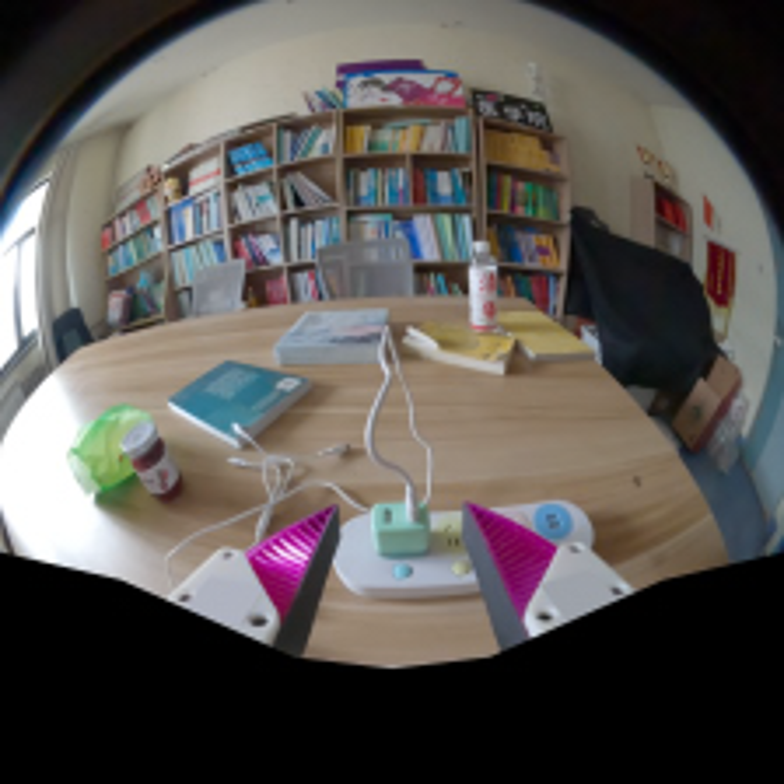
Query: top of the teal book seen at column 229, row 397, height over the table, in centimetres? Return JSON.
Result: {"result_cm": 2}
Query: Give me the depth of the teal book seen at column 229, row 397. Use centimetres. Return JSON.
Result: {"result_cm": 45}
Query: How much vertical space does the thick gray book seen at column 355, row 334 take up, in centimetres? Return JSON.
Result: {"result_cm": 4}
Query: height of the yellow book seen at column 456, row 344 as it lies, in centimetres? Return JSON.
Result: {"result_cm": 4}
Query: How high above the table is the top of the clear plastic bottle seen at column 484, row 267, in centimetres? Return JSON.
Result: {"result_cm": 20}
